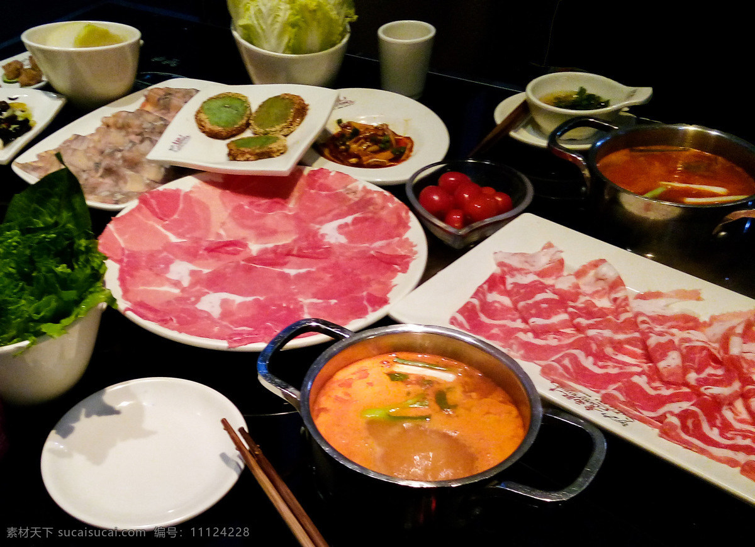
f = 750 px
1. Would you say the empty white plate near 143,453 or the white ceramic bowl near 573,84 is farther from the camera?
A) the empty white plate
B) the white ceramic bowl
B) the white ceramic bowl
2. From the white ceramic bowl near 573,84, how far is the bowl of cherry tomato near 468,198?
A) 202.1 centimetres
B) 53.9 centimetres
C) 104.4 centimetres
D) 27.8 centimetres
D) 27.8 centimetres
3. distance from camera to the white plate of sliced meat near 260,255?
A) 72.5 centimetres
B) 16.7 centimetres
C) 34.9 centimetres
A) 72.5 centimetres
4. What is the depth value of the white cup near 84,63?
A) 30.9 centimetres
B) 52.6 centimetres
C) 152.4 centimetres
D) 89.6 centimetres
D) 89.6 centimetres
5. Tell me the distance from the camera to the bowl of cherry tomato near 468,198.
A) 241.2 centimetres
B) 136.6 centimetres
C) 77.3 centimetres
C) 77.3 centimetres
